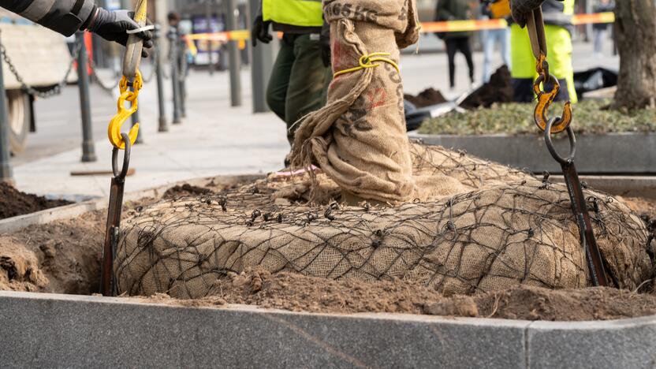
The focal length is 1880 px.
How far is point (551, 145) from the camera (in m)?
6.254
